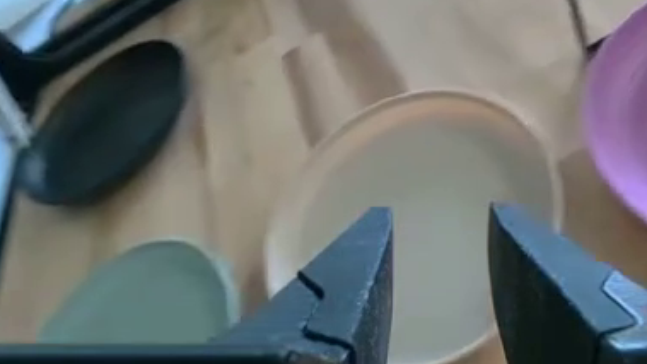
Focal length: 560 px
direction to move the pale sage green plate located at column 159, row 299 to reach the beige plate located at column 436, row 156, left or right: right
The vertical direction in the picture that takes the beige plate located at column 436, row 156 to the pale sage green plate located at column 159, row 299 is down.
